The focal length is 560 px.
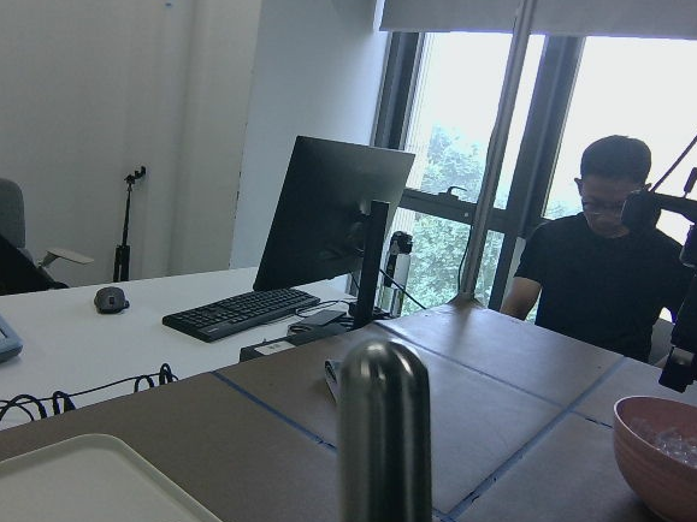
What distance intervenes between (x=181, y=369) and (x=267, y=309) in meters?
0.381

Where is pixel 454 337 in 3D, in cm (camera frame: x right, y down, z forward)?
(21.9, 15.8, 115.7)

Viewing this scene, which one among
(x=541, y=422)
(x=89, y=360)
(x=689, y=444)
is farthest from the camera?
(x=89, y=360)

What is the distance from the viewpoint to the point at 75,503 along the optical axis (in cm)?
51.1

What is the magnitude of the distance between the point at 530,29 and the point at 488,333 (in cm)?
70.6

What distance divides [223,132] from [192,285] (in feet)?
3.962

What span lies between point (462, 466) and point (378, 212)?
2.274 feet

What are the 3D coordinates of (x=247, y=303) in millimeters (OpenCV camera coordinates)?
(-254, 108, 1406)

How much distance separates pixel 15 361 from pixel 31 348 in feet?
0.208

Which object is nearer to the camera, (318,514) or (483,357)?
(318,514)

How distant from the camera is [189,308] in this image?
4.475 ft

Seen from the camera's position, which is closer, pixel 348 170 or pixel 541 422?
pixel 541 422

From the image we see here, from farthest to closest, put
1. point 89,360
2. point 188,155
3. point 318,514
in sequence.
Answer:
point 188,155 → point 89,360 → point 318,514

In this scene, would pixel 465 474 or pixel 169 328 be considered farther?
pixel 169 328

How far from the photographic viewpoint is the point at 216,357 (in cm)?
111.4

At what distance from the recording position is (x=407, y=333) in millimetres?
1125

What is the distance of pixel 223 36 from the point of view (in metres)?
2.481

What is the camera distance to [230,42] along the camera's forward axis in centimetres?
245.7

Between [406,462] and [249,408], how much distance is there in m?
0.658

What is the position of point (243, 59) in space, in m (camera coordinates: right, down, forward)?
(-0.454, -0.874, 2.426)

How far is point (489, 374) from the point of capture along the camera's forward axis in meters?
0.990

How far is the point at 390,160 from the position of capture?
1361mm

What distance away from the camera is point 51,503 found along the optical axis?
506 mm
